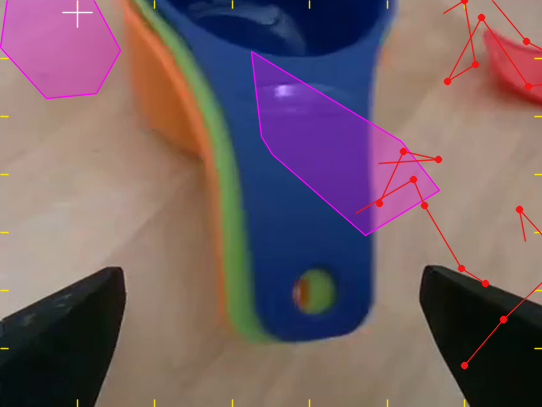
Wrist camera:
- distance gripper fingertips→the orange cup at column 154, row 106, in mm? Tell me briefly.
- It measures 80 millimetres.
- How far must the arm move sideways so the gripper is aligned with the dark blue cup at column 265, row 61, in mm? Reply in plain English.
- 3 millimetres left to line up with the dark blue cup at column 265, row 61.
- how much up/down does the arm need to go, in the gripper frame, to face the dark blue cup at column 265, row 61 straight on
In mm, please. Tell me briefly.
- Just 57 millimetres up.
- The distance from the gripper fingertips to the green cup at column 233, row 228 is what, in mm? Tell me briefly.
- Roughly 28 millimetres.
